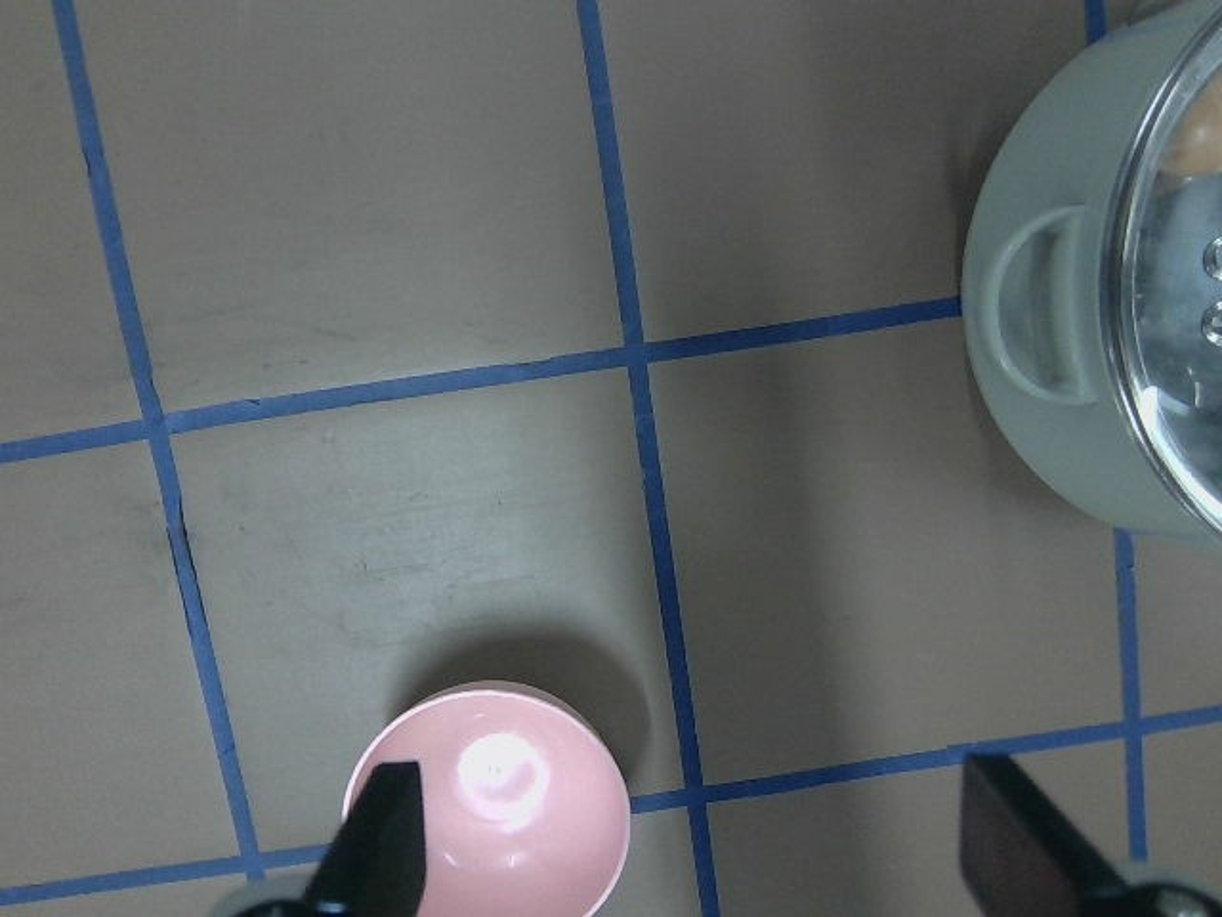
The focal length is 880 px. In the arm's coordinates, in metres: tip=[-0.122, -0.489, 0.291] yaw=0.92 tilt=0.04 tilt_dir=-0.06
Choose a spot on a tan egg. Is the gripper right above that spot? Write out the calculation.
Tan egg: pixel (1194, 151)
Spot straight below the gripper: (628, 496)
Error right in the picture ≈ 0.199 m
Error up in the picture ≈ 0.145 m
Picture right, in the arm's axes = (cos(yaw), sin(yaw)) = (cos(0.92), sin(0.92)) = (0.606, 0.796)
Picture up, in the arm's axes = (-sin(yaw), cos(yaw)) = (-0.796, 0.606)
Move = error right × picture right + error up × picture up = 0.199 × (0.606, 0.796) + 0.145 × (-0.796, 0.606) = (0.005, 0.246) m
Target = tip + move = (-0.122, -0.489) + (0.005, 0.246) = (-0.117, -0.243) m
Distance to move = √(0.005² + 0.246²) = 0.246 m
Lined up (within 0.02 m)? 0.246 ≥ 0.02, so no
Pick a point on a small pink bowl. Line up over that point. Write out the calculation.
Small pink bowl: pixel (527, 812)
Spot straight below the gripper: (628, 496)
Error right in the picture ≈ -0.053 m
Error up in the picture ≈ -0.166 m
Picture right, in the arm's axes = (cos(yaw), sin(yaw)) = (cos(0.92), sin(0.92)) = (0.606, 0.796)
Picture up, in the arm's axes = (-sin(yaw), cos(yaw)) = (-0.796, 0.606)
Move = error right × picture right + error up × picture up = -0.053 × (0.606, 0.796) + (-0.166) × (-0.796, 0.606) = (0.100, -0.143) m
Target = tip + move = (-0.122, -0.489) + (0.100, -0.143) = (-0.022, -0.632) m
Distance to move = √(0.100² + (-0.143)²) = 0.174 m
Already lined up (within 0.02 m)? 0.174 ≥ 0.02, so no
